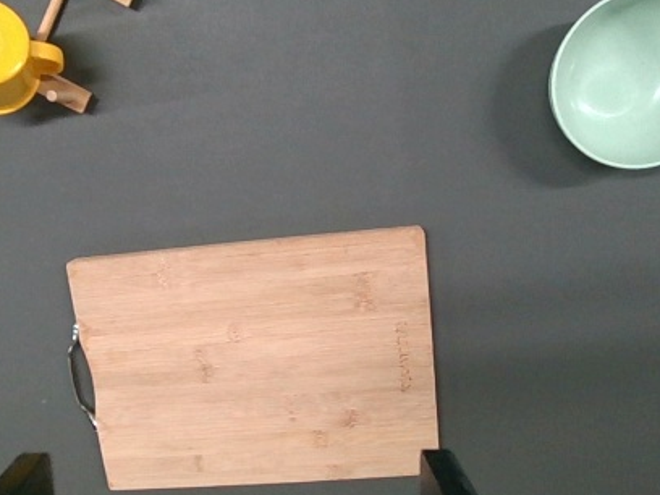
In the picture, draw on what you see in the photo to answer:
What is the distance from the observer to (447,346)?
59.0 centimetres

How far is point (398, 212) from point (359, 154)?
62 mm

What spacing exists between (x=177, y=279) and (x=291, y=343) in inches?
4.80

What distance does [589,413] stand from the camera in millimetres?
600

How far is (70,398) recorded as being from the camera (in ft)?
1.985

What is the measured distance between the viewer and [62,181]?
0.565m

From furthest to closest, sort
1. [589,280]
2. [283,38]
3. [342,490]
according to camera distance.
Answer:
[342,490] → [589,280] → [283,38]

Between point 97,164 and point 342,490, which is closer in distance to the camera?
point 97,164

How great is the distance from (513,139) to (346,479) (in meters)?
0.355

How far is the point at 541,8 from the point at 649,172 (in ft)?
0.550

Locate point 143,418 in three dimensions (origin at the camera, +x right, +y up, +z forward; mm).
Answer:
(-183, -167, 598)

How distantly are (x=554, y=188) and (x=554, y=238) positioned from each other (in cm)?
4.4

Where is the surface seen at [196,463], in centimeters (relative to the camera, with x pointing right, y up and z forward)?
(-13.2, -21.3, 60.6)

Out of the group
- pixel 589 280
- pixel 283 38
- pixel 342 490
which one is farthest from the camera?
pixel 342 490

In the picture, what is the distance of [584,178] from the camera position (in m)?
0.561

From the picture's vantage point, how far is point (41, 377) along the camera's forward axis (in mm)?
601

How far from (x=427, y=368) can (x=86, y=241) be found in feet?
1.112

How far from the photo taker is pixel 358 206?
56.7 cm

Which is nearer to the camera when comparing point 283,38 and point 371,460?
point 283,38

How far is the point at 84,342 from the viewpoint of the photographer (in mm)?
585

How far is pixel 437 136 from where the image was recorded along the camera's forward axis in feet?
1.821

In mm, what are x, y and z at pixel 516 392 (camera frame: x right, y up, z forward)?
(173, -135, 597)
